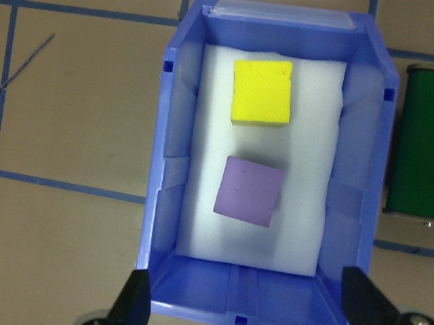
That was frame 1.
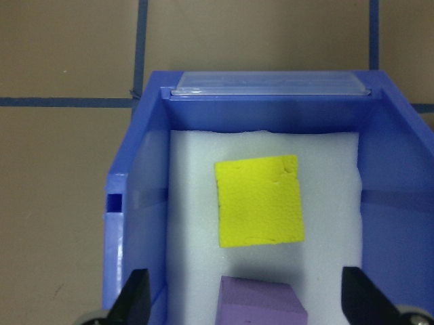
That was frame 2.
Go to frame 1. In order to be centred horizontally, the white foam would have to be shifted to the left.
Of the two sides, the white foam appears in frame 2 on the right.
